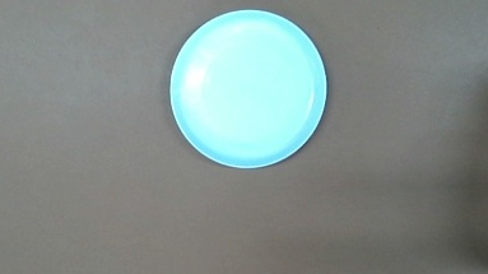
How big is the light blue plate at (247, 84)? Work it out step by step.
Real span: about 18.6 cm
Opposite edges: (248, 10), (248, 167)
Apparent span = 167 - 10 = 157 px
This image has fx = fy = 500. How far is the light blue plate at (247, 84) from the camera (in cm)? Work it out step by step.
Distance from the camera = focal length * real span / apparent span = 500 * 18.6 / 157 = 59.2 cm
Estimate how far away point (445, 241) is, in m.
0.614
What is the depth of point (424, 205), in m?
0.610
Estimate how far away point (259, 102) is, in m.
0.602
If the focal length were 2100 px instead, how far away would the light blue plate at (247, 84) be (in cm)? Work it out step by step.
Distance from the camera = focal length * real span / apparent span = 2100 * 18.6 / 157 = 248.8 cm
